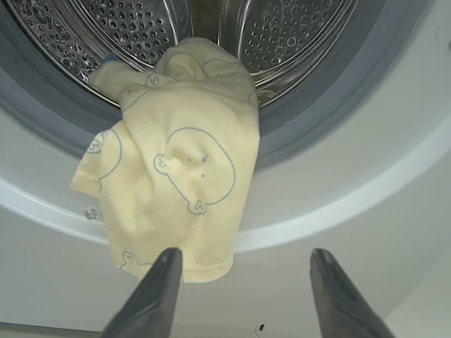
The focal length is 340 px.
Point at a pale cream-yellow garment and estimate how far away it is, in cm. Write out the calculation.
Location: (166, 166)
Edge pixels: (91, 144), (252, 172)
Span in the image = √((252 − 91)² + (172 − 144)²) = 163 px
Physical span ≈ 13.5 cm
Distance = focal length × physical span / span in the image = 340 × 13.5 / 163 = 28.2 cm
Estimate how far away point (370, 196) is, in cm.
30.0
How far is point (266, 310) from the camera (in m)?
0.436
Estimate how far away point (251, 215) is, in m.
0.336
